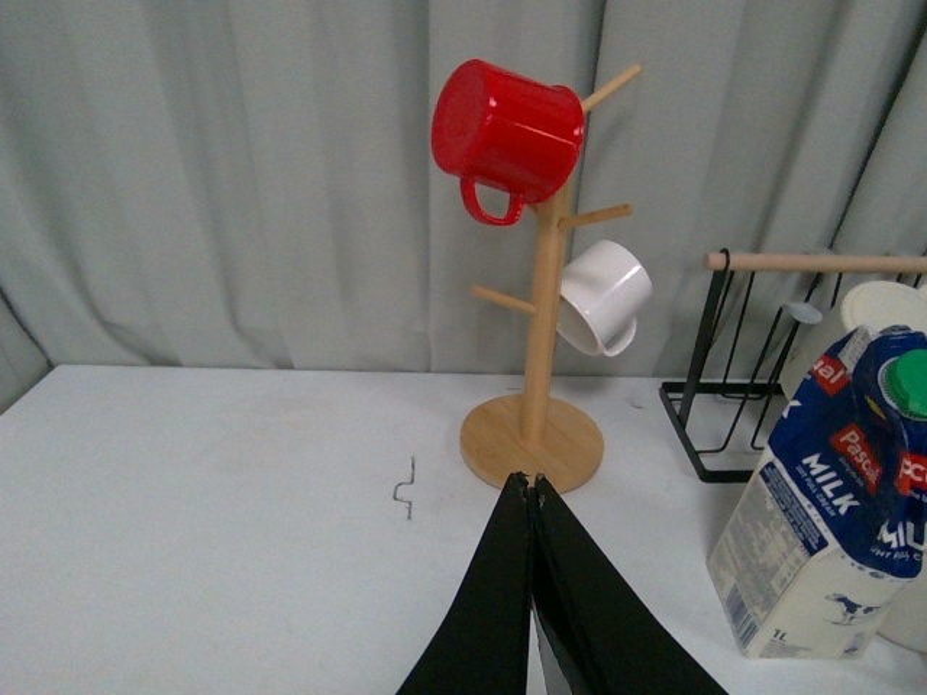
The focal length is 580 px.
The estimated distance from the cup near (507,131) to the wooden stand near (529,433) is 261 mm.
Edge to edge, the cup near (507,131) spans 89 mm.
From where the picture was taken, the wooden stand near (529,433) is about 496 mm away.
